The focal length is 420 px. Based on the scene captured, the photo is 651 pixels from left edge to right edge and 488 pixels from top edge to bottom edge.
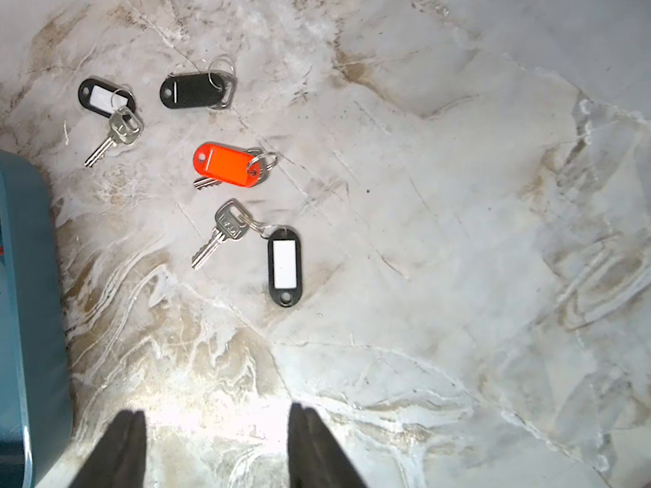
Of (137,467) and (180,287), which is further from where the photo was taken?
(180,287)

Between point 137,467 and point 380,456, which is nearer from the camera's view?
point 137,467

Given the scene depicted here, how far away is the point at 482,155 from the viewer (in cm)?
28.4

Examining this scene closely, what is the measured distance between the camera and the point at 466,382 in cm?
29.2

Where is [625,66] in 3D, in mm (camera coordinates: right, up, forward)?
(166, 98, 283)

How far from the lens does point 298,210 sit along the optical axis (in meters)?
0.283

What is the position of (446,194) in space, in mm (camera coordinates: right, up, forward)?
(70, 30, 285)

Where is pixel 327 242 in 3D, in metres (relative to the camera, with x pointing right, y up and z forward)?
(-0.002, 0.002, 0.285)

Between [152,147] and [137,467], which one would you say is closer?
[137,467]

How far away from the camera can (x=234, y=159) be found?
0.276m

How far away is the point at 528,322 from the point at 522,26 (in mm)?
165

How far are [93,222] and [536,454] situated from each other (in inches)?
12.28

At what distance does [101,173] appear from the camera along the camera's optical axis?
0.278 m

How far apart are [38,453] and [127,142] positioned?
0.197 m

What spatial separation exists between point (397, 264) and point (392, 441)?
0.102 m

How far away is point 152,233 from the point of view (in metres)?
0.282

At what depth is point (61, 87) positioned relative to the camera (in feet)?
0.895

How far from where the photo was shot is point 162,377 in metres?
0.288

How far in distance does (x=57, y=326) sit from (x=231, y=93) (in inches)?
7.90

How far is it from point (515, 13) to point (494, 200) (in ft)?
0.352

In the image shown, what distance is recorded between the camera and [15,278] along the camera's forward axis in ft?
0.724
